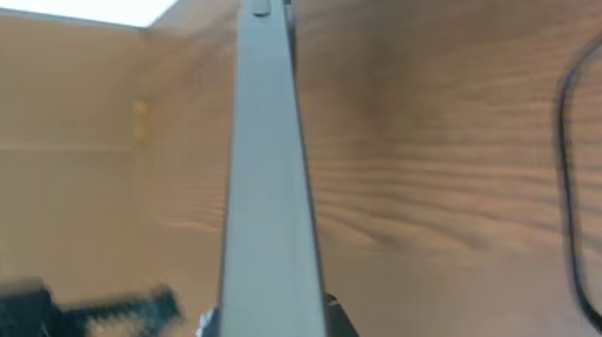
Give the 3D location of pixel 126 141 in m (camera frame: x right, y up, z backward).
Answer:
(-0.299, 0.047, -0.897)

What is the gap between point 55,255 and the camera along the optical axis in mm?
827

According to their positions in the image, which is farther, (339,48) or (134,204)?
(134,204)

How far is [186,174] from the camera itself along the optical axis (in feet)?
2.497

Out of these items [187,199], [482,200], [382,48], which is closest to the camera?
[482,200]

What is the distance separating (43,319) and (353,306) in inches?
12.38

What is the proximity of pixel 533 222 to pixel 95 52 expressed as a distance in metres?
0.763

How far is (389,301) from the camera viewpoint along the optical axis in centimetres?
43.0

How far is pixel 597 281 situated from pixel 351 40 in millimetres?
263

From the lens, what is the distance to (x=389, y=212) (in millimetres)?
429

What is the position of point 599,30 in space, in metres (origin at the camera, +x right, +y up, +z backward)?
(0.160, 0.075, -0.297)

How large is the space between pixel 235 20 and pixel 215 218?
248 mm

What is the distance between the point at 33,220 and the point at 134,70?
0.300m

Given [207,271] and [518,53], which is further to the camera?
[207,271]

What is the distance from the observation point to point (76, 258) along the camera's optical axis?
0.845 metres

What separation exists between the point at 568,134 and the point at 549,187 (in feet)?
0.106

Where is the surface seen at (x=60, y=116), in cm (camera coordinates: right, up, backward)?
(-39.0, 8.4, -83.8)

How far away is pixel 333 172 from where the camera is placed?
1.594 ft

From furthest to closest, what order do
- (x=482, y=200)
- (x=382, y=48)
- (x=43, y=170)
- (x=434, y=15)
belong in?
1. (x=43, y=170)
2. (x=382, y=48)
3. (x=434, y=15)
4. (x=482, y=200)

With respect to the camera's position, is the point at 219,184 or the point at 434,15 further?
the point at 219,184

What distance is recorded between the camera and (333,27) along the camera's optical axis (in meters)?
0.483

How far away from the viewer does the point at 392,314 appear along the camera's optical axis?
1.401 ft

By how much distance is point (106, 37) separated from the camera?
2.905 feet
